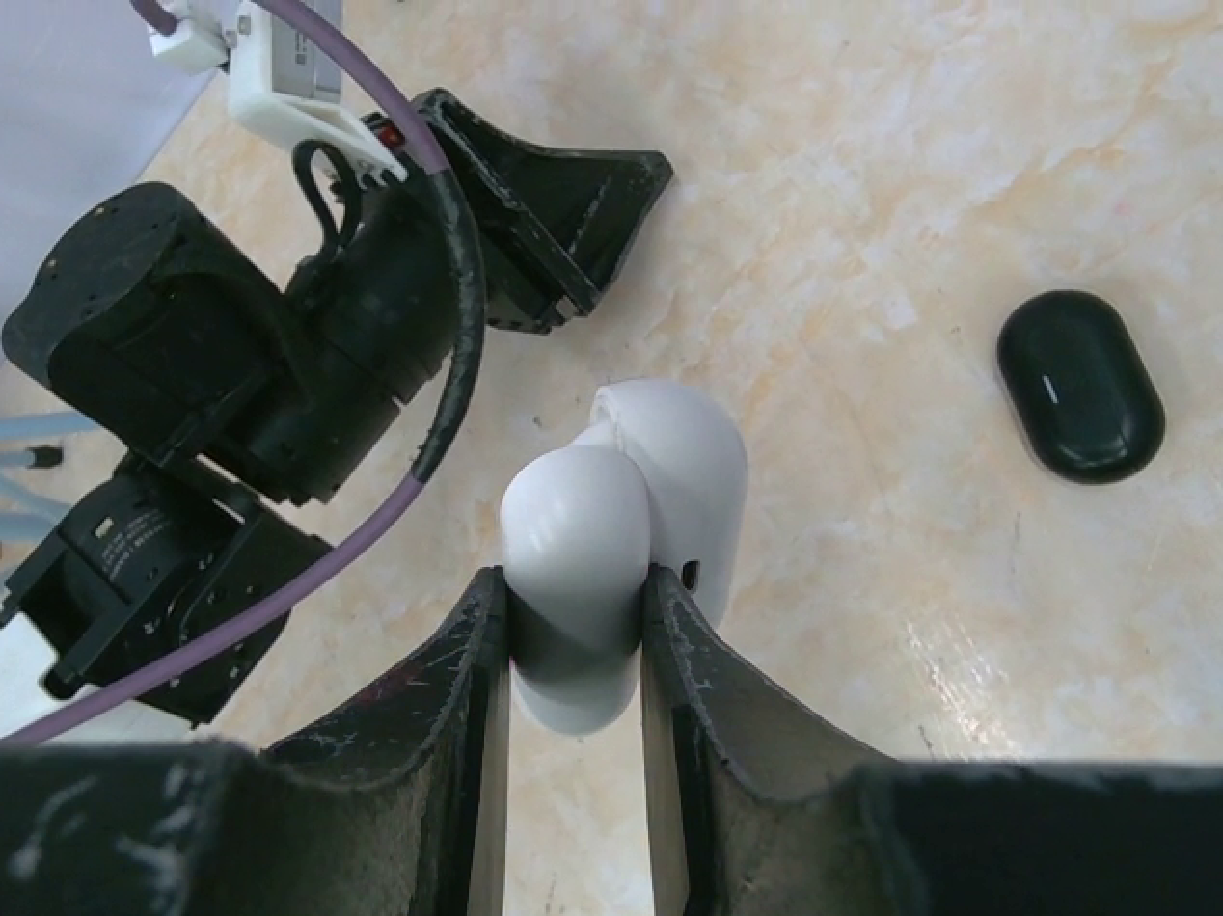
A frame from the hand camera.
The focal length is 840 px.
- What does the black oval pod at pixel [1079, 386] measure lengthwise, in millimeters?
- About 66 mm, I think.
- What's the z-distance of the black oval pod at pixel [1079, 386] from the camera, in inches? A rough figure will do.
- It's 11 in away.
